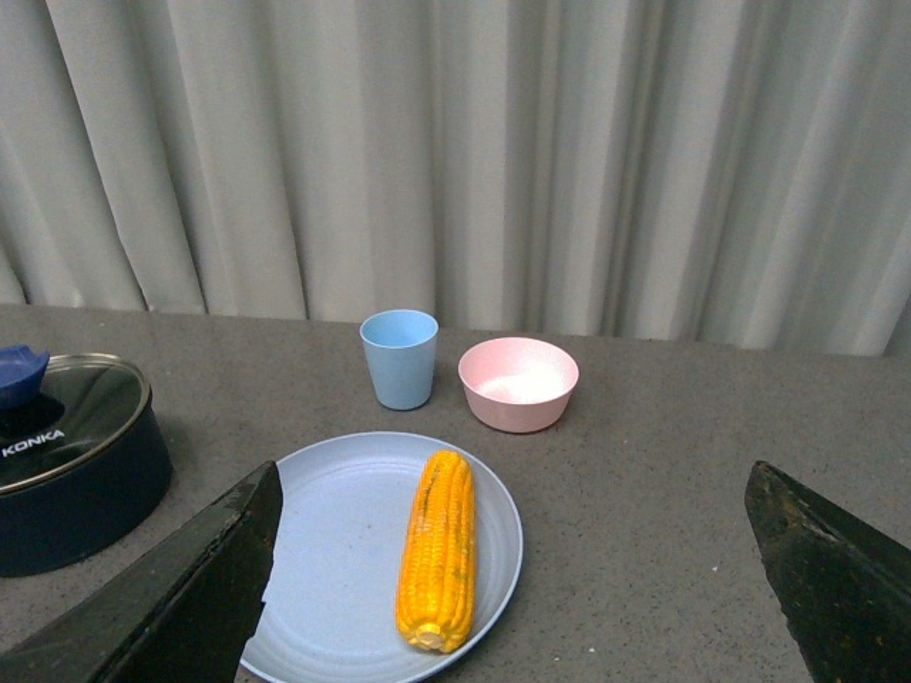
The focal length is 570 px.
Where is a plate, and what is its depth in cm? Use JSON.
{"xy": [328, 622], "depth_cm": 36.9}
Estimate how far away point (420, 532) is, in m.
0.385
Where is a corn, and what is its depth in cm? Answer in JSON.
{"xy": [434, 598], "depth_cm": 34.0}
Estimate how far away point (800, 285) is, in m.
0.669
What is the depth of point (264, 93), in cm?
61.8
